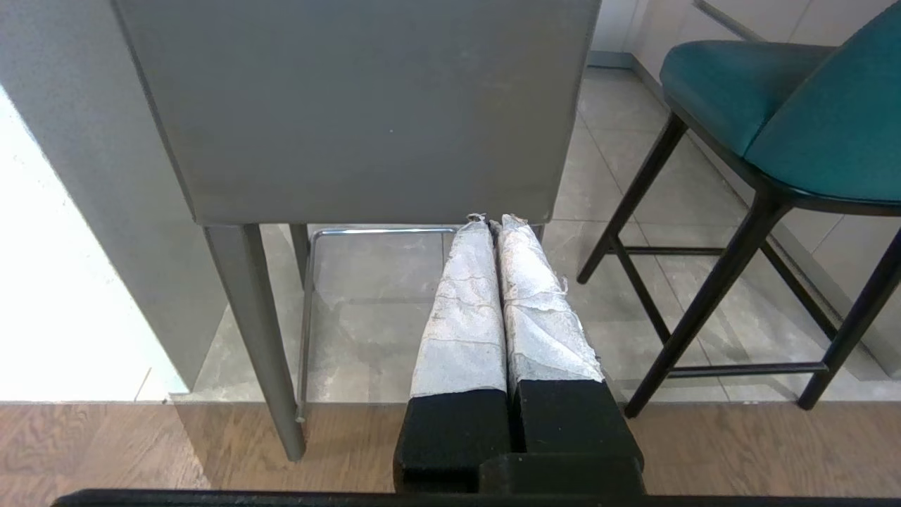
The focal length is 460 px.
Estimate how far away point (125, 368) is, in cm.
89.3
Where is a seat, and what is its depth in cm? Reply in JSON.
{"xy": [730, 79], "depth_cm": 64.3}
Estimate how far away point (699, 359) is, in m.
1.02
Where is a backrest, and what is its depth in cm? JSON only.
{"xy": [827, 145], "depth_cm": 52.2}
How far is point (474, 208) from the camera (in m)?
0.48
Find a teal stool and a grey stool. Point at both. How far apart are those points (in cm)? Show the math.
Teal stool: at (790, 106), depth ~ 53.2 cm
Grey stool: at (355, 111), depth ~ 39.4 cm
Gap across the image ~ 48.0 cm
Depth gap = 53.2 - 39.4 = 13.8 cm
Distance = sqrt(gap across the image**2 + depth gap**2) = sqrt(48.0**2 + 13.8**2) = 49.9 cm
